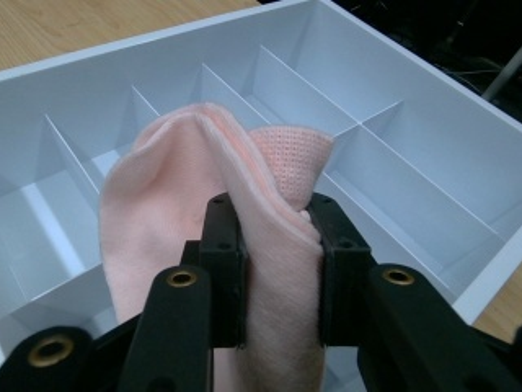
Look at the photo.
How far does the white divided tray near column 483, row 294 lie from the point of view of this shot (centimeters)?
15.7 cm
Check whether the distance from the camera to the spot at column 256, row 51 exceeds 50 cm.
No
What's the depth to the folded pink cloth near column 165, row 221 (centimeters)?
10.3 cm
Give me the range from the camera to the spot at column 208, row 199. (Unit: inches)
4.0 in
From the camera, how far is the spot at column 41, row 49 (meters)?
0.328 m
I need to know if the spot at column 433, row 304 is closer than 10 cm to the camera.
Yes
